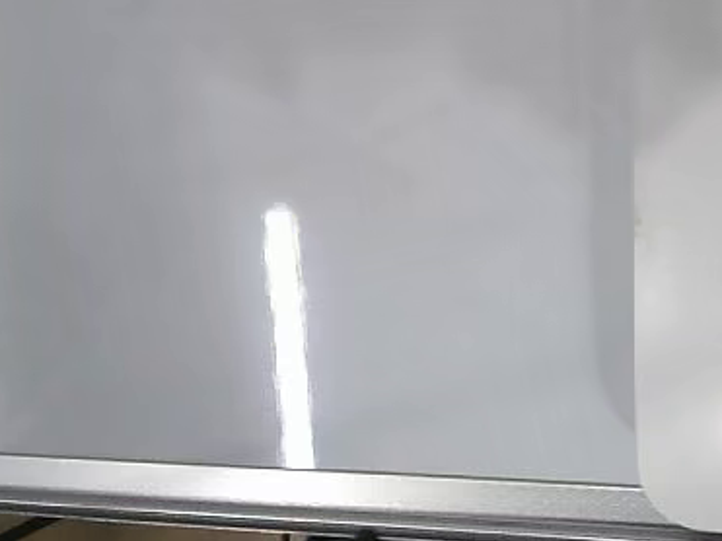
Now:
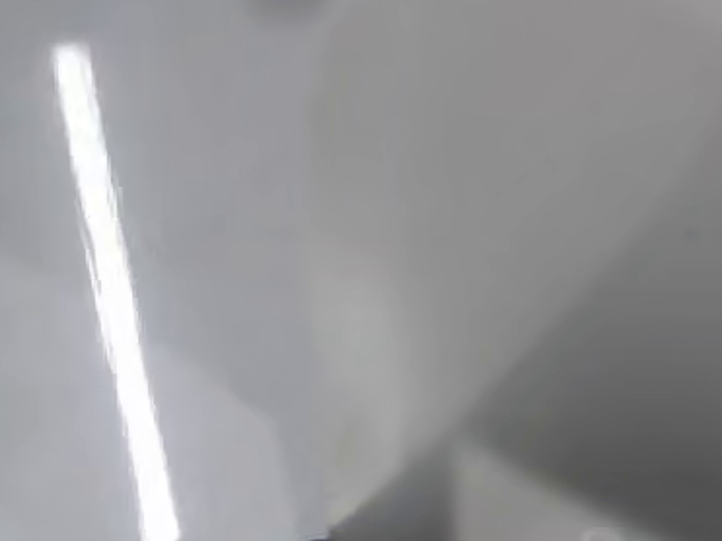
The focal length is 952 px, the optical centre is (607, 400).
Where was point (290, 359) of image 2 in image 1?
[577, 151]
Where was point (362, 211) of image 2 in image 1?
out of view
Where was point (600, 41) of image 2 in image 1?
out of view
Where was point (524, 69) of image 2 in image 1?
out of view
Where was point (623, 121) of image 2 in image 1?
out of view
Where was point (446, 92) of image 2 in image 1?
out of view
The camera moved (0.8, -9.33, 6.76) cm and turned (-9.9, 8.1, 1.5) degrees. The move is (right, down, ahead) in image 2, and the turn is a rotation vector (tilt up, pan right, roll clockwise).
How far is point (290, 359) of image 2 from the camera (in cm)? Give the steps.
In image 1: (577, 151)
Lens distortion: small
Without the rotation = (577, 151) rotated by (9.9, -8.1, -1.5) degrees = (425, -38)
Parallax in y = -38 − 359 = -397 px
Pixels from centre = -38 − 400 = -438 px
Depth = (focal length × move down − pixels from centre × move ahead) / parallax = (952 × (-9.33) − (-438) × 6.76) / (-397) = (-8882.16 − (-2960.88)) / (-397) = -5921.28 / (-397) = 14.9 cm
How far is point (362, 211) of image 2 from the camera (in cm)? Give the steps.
In image 1: out of view, so can't triangulate
Depth ≈ 9.6 cm
